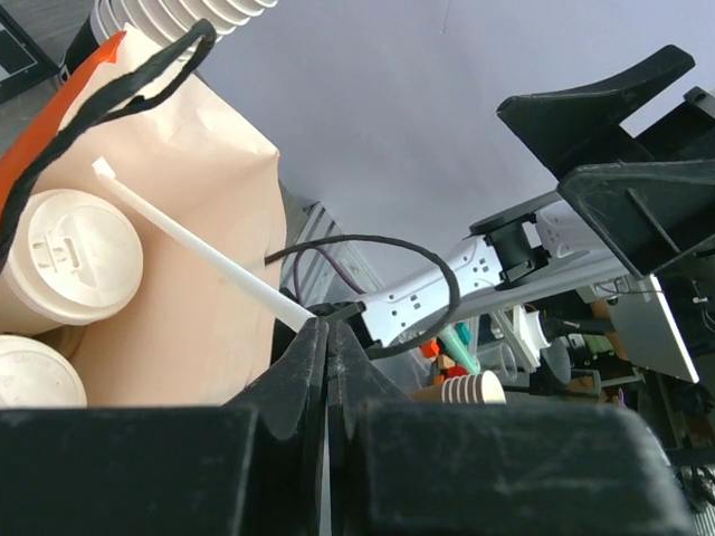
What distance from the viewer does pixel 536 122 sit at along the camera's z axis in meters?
0.307

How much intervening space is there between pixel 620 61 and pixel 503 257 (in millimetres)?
277

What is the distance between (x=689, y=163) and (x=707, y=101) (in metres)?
0.086

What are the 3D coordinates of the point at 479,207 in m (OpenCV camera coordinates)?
(0.193, -0.096, 0.777)

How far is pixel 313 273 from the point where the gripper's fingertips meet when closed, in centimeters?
60.4

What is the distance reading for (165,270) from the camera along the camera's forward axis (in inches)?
12.91

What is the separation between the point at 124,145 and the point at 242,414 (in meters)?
0.292

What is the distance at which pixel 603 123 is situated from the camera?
0.317m

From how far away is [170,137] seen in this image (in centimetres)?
27.7

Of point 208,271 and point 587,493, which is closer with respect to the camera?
point 587,493

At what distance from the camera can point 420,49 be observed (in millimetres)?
638

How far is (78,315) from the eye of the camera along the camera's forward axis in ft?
0.954

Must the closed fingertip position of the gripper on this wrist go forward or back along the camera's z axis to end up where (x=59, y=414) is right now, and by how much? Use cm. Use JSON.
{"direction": "back", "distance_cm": 11.6}

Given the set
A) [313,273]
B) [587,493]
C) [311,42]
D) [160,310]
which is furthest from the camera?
[313,273]

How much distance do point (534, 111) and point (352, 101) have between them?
0.441m

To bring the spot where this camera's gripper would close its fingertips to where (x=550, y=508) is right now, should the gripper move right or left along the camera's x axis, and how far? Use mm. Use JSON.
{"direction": "right", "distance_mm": 22}

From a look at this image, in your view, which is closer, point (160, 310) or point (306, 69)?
point (160, 310)

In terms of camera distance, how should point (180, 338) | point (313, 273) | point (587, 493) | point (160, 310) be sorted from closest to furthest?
1. point (587, 493)
2. point (180, 338)
3. point (160, 310)
4. point (313, 273)

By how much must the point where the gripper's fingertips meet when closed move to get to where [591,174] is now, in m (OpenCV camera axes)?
(0.122, -0.063, 0.088)

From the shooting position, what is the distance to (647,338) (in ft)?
3.453

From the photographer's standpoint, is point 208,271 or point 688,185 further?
point 208,271

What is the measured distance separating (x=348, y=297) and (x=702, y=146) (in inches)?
23.09

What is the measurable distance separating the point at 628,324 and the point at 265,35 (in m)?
0.955

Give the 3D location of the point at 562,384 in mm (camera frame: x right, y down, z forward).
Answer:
(867, 496, 2084)

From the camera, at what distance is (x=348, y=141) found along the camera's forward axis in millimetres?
741

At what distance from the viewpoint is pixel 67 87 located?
212 millimetres

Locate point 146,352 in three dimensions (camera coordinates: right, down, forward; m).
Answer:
(-0.135, 0.054, 0.302)
